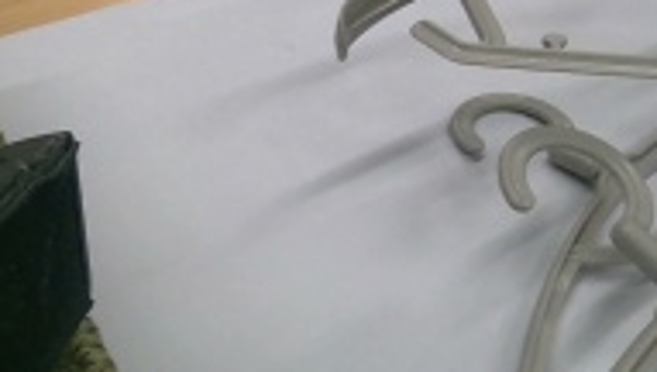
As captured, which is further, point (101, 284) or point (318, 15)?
point (318, 15)

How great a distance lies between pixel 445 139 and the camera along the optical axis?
383 mm

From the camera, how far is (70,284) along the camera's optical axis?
9.1cm

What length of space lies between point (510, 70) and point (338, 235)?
16.8cm

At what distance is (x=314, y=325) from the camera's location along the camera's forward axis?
29.9 cm

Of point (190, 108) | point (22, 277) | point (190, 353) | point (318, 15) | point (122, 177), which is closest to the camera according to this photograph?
point (22, 277)

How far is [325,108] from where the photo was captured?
15.61 inches

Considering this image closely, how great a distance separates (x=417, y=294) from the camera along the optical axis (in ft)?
1.02

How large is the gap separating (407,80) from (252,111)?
0.09 meters

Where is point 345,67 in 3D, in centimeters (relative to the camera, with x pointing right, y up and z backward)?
(1.0, 6.8, -42.5)

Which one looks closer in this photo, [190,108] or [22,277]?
[22,277]

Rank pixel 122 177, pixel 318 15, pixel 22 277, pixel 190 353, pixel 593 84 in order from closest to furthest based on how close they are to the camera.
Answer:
pixel 22 277 → pixel 190 353 → pixel 122 177 → pixel 593 84 → pixel 318 15

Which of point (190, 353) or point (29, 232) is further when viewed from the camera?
point (190, 353)

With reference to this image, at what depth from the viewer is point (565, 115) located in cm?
39.3

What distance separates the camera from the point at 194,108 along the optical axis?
39.1 centimetres

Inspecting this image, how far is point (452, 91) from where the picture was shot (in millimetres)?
414

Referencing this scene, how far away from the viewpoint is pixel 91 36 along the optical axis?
1.422ft

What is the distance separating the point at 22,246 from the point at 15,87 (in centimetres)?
34.9

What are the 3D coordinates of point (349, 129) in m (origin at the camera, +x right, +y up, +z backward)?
(0.011, 0.030, -0.385)

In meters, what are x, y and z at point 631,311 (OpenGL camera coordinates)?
(0.125, -0.051, -0.310)

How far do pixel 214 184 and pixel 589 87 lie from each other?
0.728 ft

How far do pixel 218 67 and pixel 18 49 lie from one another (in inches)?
4.47

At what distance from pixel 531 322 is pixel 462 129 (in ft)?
0.39
